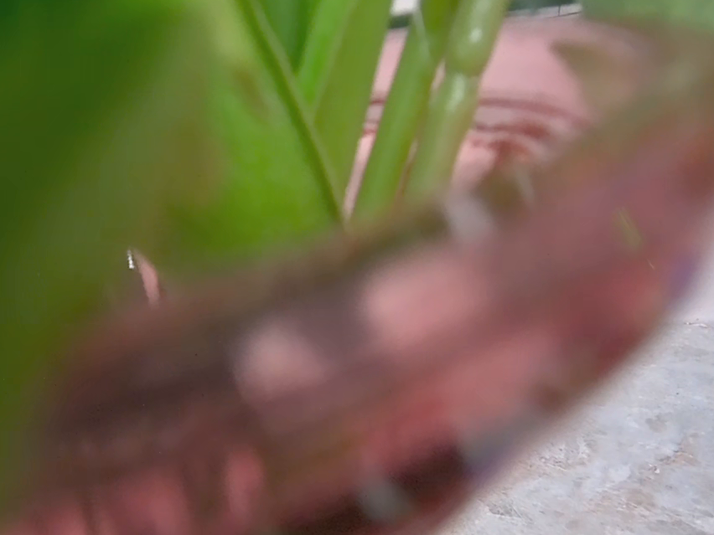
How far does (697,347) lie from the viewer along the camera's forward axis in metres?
0.350

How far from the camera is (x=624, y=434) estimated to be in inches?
11.61

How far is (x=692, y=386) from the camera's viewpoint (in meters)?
0.321

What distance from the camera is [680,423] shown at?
11.75 inches

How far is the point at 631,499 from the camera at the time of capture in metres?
0.260

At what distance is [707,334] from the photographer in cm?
36.1
